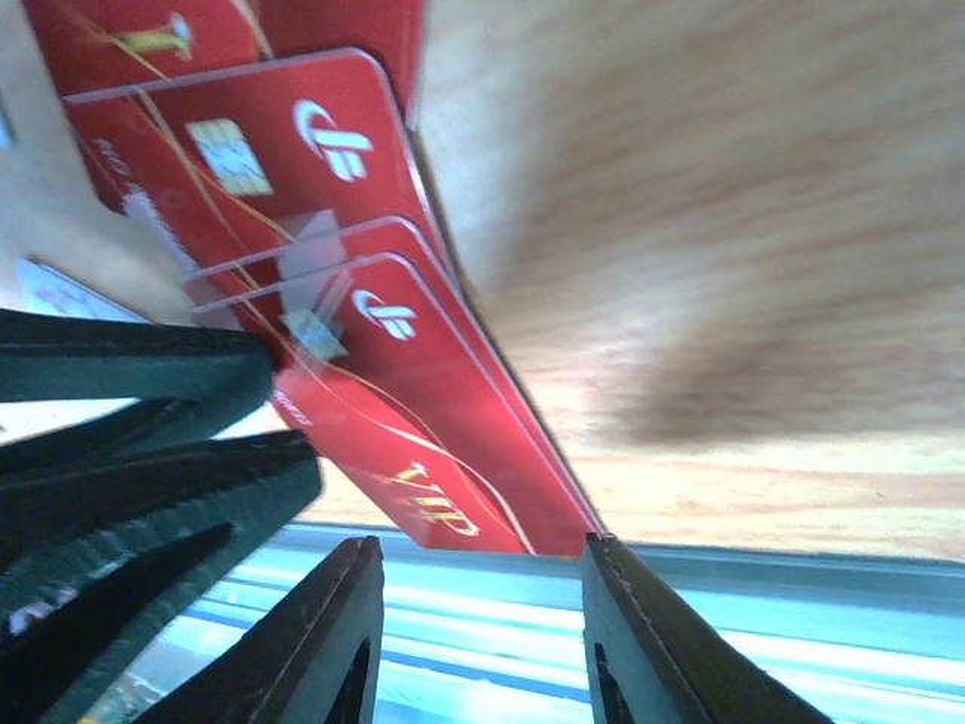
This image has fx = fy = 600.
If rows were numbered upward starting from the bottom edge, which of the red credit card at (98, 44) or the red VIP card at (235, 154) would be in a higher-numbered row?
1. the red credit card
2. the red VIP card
1
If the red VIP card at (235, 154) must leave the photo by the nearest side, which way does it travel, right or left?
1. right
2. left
2
